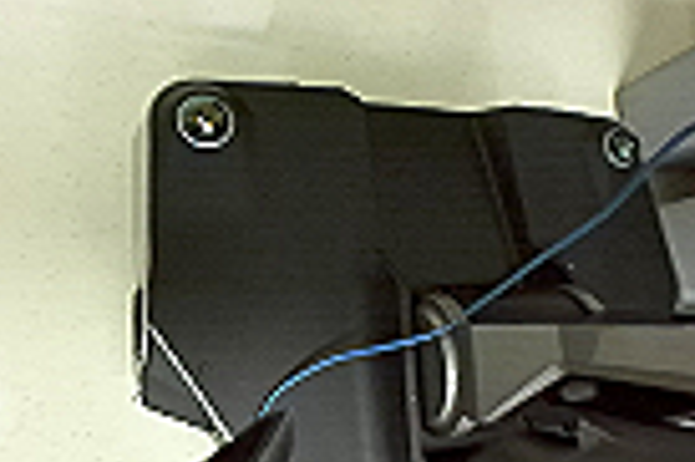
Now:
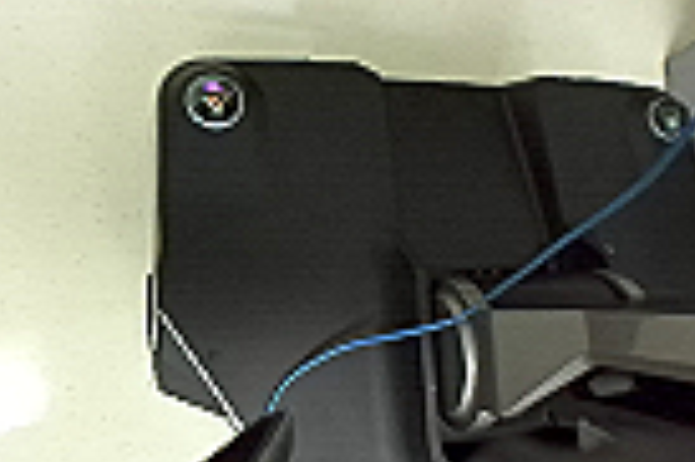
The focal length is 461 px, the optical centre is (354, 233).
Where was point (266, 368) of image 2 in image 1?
[255, 380]
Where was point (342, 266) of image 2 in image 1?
[328, 282]
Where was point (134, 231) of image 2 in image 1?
[110, 244]
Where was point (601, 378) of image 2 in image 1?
[572, 385]
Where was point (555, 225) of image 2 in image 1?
[525, 247]
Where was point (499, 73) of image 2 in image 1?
[468, 99]
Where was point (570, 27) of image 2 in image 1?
[532, 58]
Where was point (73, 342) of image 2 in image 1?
[44, 358]
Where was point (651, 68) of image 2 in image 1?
[604, 98]
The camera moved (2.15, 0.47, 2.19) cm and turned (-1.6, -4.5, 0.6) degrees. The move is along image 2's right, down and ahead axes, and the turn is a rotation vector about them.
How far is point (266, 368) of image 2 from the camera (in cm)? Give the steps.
Match in image 1: (255, 380)
Lens distortion: small
Without the rotation = (255, 380) rotated by (1.6, 4.5, -0.6) degrees = (294, 365)
Shift in x = 294 - 266 = 28 px
Pixels from centre = 294 - 354 = -60 px
Depth = (focal length × move right - pixels from centre × move ahead) / shift = (461 × 2.15 - (-60) × 2.19) / 28 = (991.15 - (-131.4)) / 28 = 1122.55 / 28 = 40.1 cm
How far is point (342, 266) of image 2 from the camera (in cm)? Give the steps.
Match in image 1: (328, 282)
Lens distortion: small
Without the rotation = (328, 282) rotated by (1.6, 4.5, -0.6) degrees = (365, 269)
Shift in x = 365 - 342 = 23 px
Pixels from centre = 365 - 354 = 11 px
Depth = (focal length × move right - pixels from centre × move ahead) / shift = (461 × 2.15 - 11 × 2.19) / 23 = (991.15 - 24.09) / 23 = 967.06 / 23 = 42.0 cm
